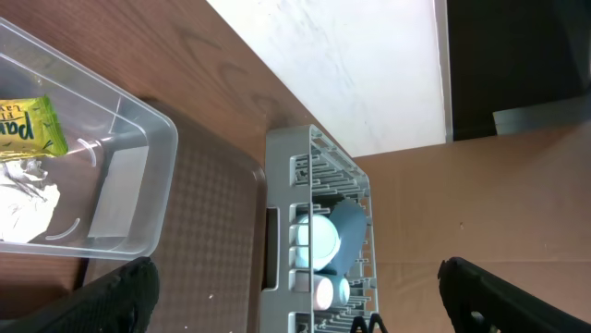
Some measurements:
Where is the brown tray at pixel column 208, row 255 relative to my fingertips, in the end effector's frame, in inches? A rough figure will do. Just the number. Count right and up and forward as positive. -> [-5, -9, 11]
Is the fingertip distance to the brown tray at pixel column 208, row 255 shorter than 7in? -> no
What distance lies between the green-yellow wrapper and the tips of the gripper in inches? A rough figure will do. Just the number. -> 10
